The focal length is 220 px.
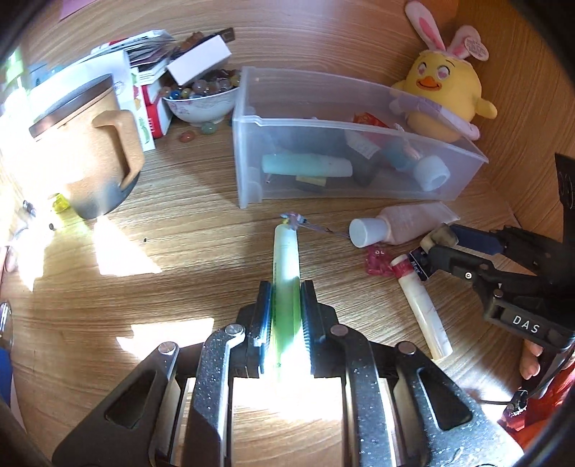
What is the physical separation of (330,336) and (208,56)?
0.286 metres

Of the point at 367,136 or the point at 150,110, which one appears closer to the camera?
the point at 367,136

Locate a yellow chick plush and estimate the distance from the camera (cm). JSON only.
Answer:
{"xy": [445, 89], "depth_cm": 22.0}

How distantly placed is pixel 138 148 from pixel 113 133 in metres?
0.034

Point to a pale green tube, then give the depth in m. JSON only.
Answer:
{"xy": [285, 262], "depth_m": 0.127}

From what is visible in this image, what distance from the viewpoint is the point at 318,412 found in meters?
0.093

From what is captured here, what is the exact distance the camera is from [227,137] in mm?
241

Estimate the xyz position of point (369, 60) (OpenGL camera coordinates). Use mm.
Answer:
(147, 307, -284)

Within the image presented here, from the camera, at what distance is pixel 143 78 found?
0.498 feet

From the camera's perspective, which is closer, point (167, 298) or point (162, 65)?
point (167, 298)

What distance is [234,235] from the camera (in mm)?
160

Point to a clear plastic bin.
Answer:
(359, 125)

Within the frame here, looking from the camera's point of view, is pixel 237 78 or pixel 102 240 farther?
pixel 237 78

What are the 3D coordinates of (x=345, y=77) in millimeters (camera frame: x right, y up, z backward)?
(74, 198, -225)

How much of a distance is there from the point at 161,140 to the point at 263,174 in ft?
0.593

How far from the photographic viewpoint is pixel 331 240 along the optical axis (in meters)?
0.166

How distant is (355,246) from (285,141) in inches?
3.66

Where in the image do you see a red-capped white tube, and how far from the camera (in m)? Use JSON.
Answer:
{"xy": [421, 305], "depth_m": 0.125}

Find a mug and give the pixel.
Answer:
[82,150]

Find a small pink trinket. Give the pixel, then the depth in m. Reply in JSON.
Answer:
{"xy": [377, 260], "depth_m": 0.150}

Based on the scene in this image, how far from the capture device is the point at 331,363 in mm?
69

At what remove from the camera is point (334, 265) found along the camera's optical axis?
0.503 feet
